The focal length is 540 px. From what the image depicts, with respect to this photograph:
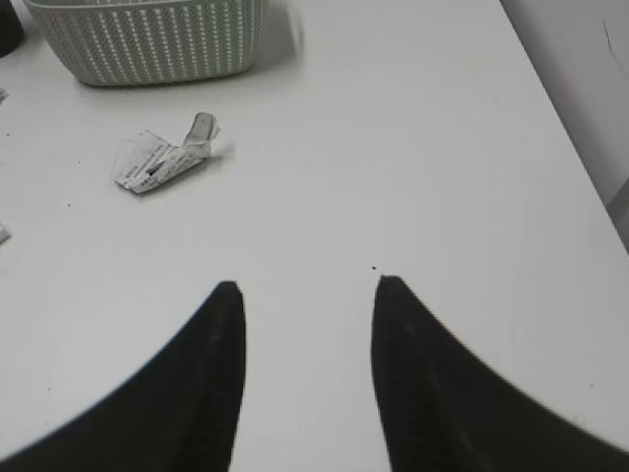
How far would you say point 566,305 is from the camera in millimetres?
376

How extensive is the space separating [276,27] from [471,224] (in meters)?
0.30

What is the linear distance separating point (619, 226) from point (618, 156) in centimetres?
6.9

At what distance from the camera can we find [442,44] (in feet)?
1.79

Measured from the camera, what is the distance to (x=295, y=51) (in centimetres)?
53.8

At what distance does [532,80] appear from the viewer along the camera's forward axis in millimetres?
514

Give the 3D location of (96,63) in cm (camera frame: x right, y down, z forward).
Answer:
(-18.9, -15.0, 46.9)

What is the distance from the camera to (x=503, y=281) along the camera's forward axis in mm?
386

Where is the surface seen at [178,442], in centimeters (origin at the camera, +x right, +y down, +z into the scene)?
(-1.6, 2.4, 6.4)

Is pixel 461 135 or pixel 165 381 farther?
pixel 461 135

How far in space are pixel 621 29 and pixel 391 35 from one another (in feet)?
0.69

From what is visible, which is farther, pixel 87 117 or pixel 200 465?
pixel 87 117

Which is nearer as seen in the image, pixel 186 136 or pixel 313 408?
pixel 313 408

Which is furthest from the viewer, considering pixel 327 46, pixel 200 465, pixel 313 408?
pixel 327 46

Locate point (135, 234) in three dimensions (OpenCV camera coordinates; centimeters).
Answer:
(-13.3, -0.1, 40.5)

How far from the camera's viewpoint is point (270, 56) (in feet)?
1.75

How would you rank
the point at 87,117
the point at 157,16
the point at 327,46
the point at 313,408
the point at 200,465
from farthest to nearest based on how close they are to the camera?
the point at 327,46 → the point at 87,117 → the point at 157,16 → the point at 313,408 → the point at 200,465

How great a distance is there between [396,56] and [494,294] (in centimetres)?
27.2

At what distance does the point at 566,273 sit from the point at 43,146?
1.393ft

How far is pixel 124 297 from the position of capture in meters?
0.38

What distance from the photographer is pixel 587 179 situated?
44.2cm

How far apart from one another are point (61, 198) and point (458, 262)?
1.004ft

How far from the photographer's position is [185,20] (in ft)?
1.45
